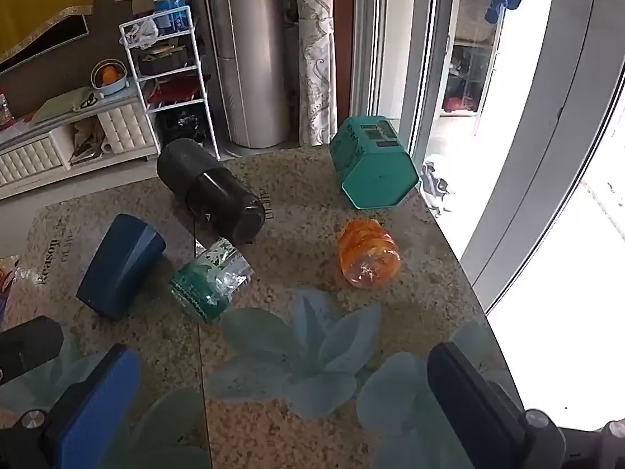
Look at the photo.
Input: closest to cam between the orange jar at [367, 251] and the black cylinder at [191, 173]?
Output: The nearer one is the orange jar.
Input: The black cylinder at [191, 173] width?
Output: roughly 7.0 centimetres
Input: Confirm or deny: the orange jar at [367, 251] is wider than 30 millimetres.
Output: Yes.
